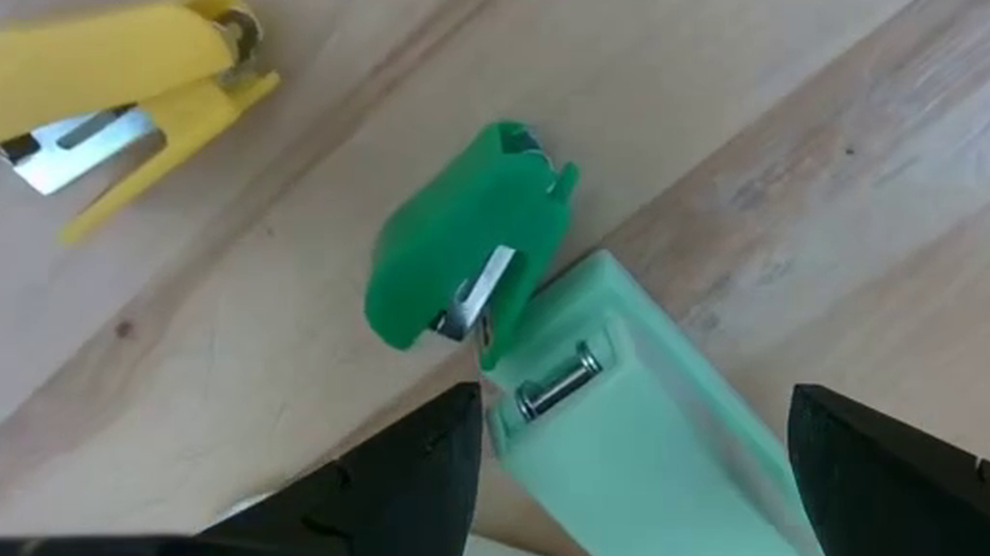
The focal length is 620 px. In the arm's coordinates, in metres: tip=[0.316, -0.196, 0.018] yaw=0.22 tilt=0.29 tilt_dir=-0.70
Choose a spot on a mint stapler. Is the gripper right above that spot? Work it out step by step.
Mint stapler: pixel (670, 464)
Spot straight below the gripper: (632, 402)
Error right in the image ≈ 0.002 m
Error up in the image ≈ 0.003 m
Image right, in the arm's axes = (cos(yaw), sin(yaw)) = (cos(0.22), sin(0.22)) = (0.976, 0.218)
Image up, in the arm's axes = (-sin(yaw), cos(yaw)) = (-0.218, 0.976)
Move = error right × image right + error up × image up = 0.002 × (0.976, 0.218) + 0.003 × (-0.218, 0.976) = (0.001, 0.003) m
Goal = tip + move = (0.316, -0.196) + (0.001, 0.003) = (0.317, -0.193) m
Length of the move = √(0.001² + 0.003²) = 0.003 m
Lined up (within 0.02 m)? 0.003 < 0.02, so yes
